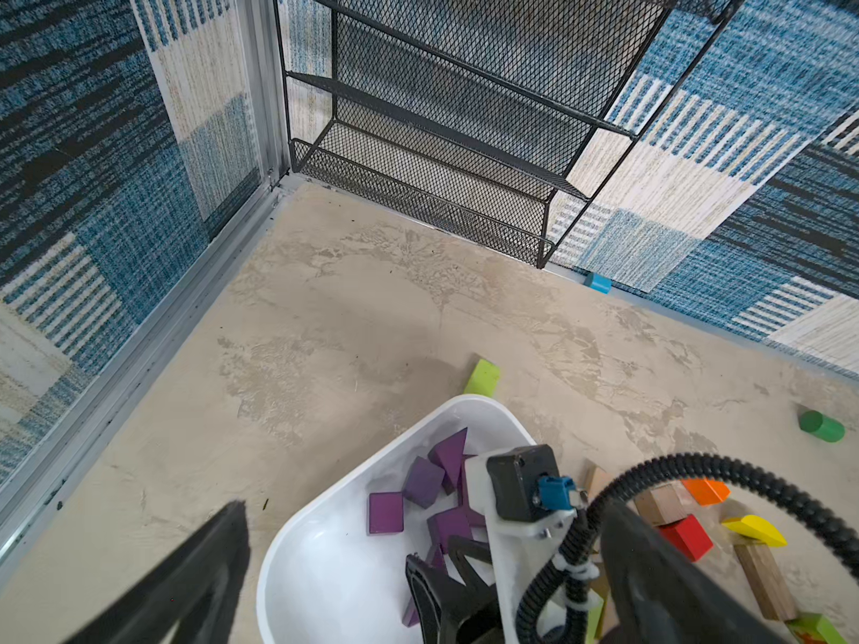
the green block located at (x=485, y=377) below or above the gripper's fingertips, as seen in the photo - Above.
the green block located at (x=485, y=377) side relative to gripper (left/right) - Right.
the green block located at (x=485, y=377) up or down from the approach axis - Down.
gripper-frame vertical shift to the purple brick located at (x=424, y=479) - 7 inches down.
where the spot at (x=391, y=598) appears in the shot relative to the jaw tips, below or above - Below.
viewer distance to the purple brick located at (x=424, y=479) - 13 inches.
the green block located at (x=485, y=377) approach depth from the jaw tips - 11 inches.
